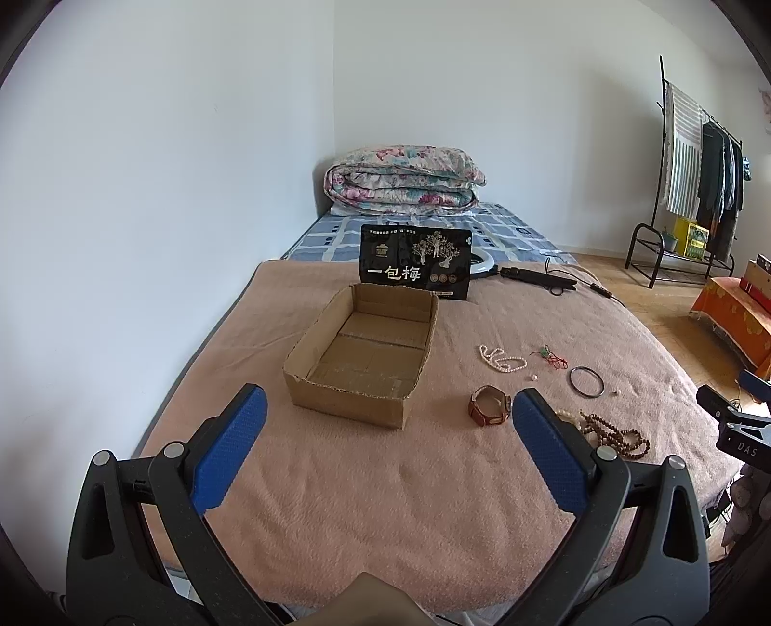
- Grasp planning: width of the cardboard box at (357, 364)?
(A) 7.4 in
(B) 4.8 in
- A
- Please determine how far apart the pink fleece blanket at (443, 507) and the brown-strap watch at (488, 405) are.
(A) 6.4 in
(B) 0.9 in
(C) 3.3 in
(D) 1.7 in
- A
- Order the cardboard box at (357, 364) and the brown-strap watch at (488, 405) by distance to the camera: which is closest?
(A) the brown-strap watch
(B) the cardboard box
- A
- How far is the pink fleece blanket at (443, 507) from me, looking through this camera?
(A) 5.0 in
(B) 2.4 in
(C) 10.1 in
- C
